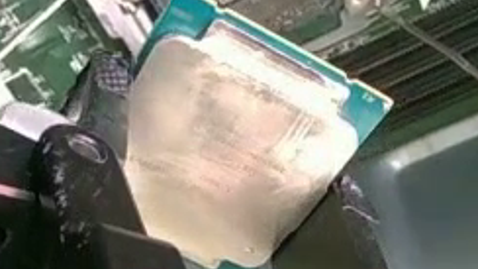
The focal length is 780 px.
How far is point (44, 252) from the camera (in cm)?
10.3
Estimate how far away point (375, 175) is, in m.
0.304
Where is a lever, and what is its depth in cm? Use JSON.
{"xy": [449, 48], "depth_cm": 27.9}
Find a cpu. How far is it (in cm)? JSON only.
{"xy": [249, 140], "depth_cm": 14.1}
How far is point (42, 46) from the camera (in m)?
0.285
